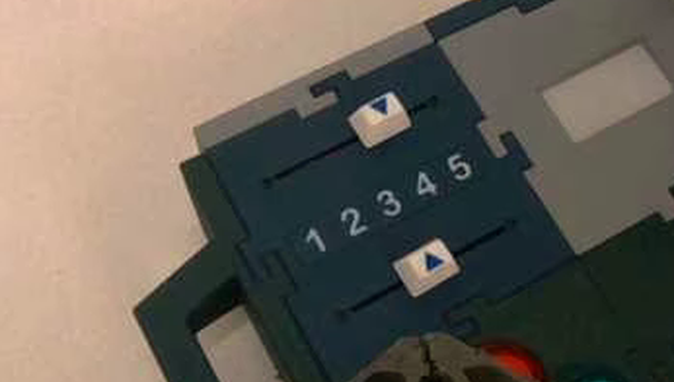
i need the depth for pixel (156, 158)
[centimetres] 39.8cm from the camera.
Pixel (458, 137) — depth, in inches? I'd estimate 12.4in.
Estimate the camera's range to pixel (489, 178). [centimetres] Close to 30.8cm.
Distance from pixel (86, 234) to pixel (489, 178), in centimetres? It's about 18.6cm.
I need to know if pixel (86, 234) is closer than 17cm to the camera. no
